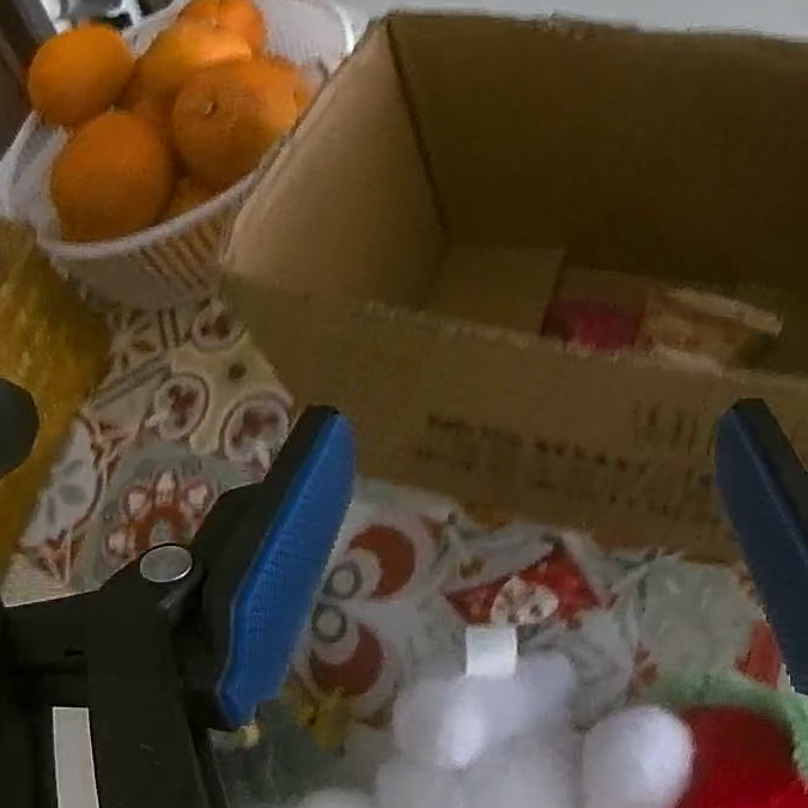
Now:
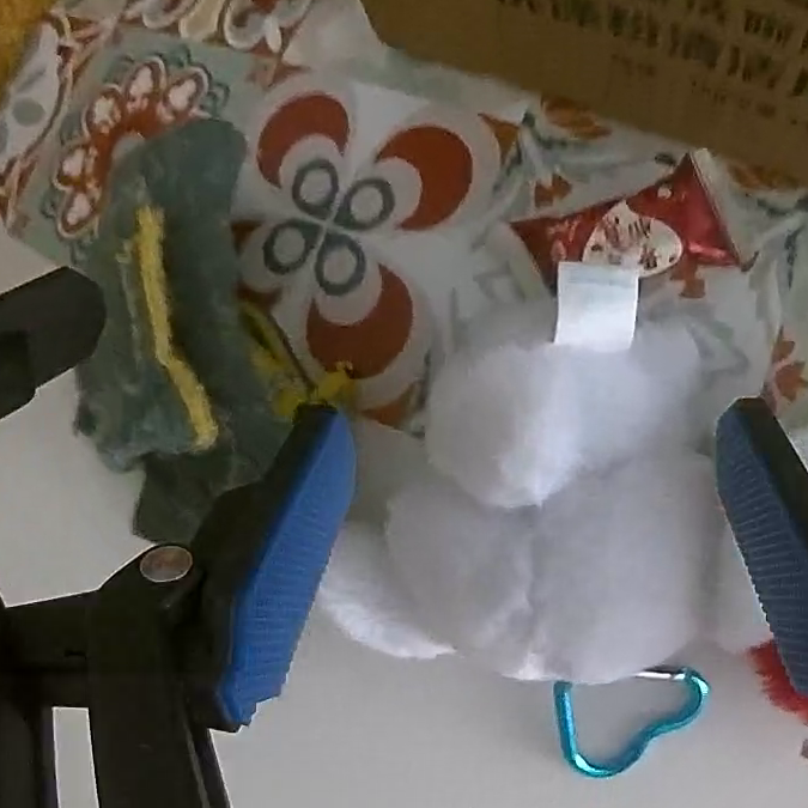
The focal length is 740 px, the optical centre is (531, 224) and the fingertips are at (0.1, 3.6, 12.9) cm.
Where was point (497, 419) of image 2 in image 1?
[435, 718]
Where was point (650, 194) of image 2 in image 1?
[534, 568]
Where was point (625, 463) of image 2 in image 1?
[518, 738]
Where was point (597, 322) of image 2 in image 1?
[491, 661]
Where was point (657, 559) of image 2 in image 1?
[545, 795]
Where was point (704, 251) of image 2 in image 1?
[574, 602]
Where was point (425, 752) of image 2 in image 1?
out of view
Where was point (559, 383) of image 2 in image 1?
[470, 696]
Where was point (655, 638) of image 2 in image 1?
out of view
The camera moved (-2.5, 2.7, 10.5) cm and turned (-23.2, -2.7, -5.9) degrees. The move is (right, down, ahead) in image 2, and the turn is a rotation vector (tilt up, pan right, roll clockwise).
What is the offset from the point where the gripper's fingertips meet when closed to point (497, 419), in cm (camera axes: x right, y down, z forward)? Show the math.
Match in image 1: (435, 718)
Lens distortion: too large to triangulate
Depth ≈ 13.5 cm
Right of the camera = (x − centre x) × depth ÷ focal length = (497 − 531) × 13.5 ÷ 740 = -0.6 cm
Down from the camera = (y − centre y) × depth ÷ focal length = (419 − 224) × 13.5 ÷ 740 = 3.6 cm
Offset = (right, down, depth) − fingertips = (-0.6, 3.6, 13.5) − (0.1, 3.6, 12.9) = (-0.7, 0.0, 0.6) cm
Between the fingers? maybe
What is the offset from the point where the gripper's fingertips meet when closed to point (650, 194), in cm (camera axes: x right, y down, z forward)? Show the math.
Match in image 1: (534, 568)
Lens distortion: large, but it has little effect on this depth
With the camera's turn undone = (534, 568) rotated by (23.2, 2.7, 5.9) degrees = (550, 247)
Disparity in x = 550 − 650 = -100 px
Pixels from centre = 550 − 531 = 19 px
Depth = (focal length × move right − pixels from centre × move ahead) ÷ disparity = (740 × (-2.5) − 19 × 10.5) ÷ (-100) = (-1850 − 199.5) ÷ (-100) = -2049.5 ÷ (-100) = 20.5 cm
Right of the camera = (x − centre x) × depth ÷ focal length = (650 − 531) × 20.5 ÷ 740 = 3.3 cm
Down from the camera = (y − centre y) × depth ÷ focal length = (194 − 224) × 20.5 ÷ 740 = -0.8 cm
Offset = (right, down, depth) − fingertips = (3.3, -0.8, 20.5) − (0.1, 3.6, 12.9) = (3.2, -4.4, 7.6) cm
Between the fingers? no
